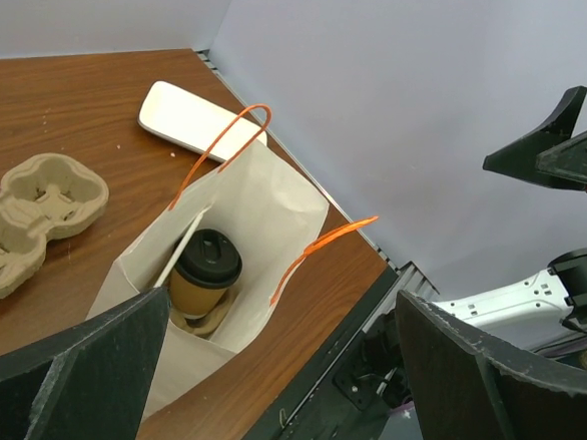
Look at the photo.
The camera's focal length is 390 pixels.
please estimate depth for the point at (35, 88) about 65.4 cm
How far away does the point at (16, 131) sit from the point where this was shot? about 59.1 cm
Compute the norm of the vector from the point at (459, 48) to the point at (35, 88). about 73.0 cm
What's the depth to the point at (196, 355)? about 29.4 cm
